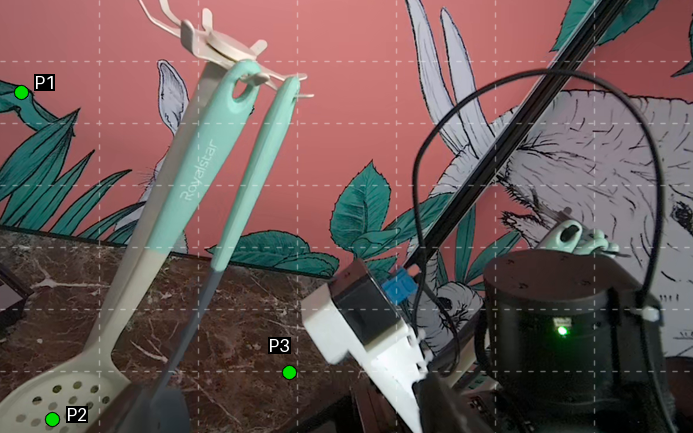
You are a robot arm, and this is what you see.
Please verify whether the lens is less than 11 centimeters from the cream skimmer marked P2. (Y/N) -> N
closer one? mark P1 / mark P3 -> Mark P1 and mark P3 differ in depth, and the closer of them is mark P1.
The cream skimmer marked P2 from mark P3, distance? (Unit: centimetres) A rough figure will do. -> The segment joining the cream skimmer marked P2 and mark P3 has a length of 40 centimeters.
